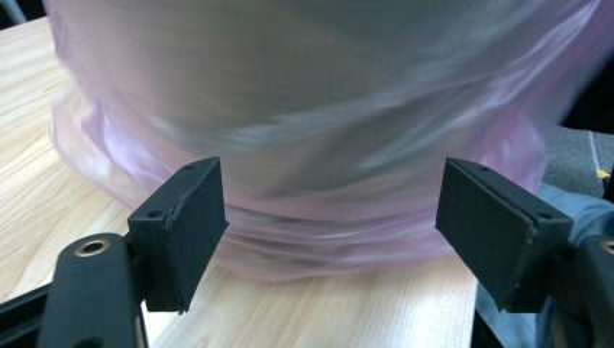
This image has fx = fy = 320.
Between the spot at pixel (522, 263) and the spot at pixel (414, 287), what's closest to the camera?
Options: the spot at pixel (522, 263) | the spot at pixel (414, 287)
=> the spot at pixel (522, 263)
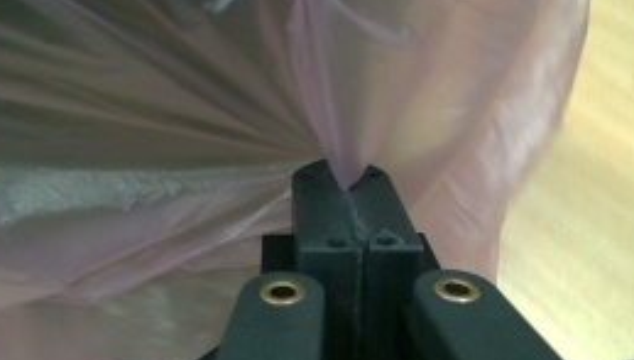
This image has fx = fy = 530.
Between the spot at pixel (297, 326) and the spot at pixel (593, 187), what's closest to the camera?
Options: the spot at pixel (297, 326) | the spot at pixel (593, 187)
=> the spot at pixel (297, 326)
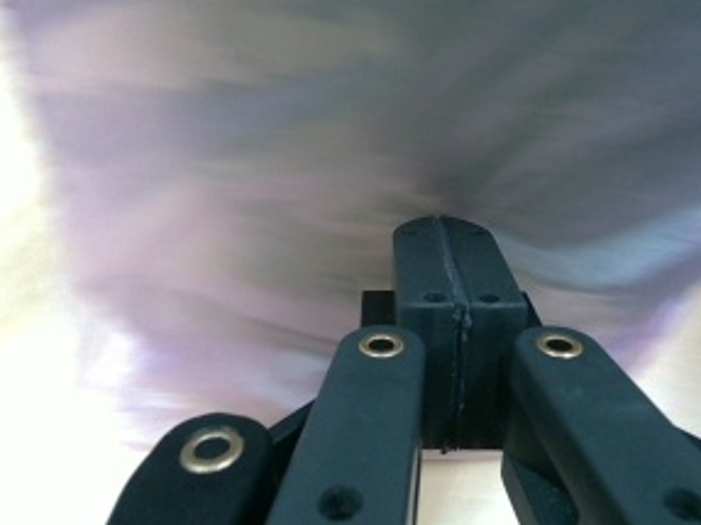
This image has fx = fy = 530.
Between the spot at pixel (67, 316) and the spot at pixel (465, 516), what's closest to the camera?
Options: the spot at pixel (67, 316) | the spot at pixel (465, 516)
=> the spot at pixel (465, 516)
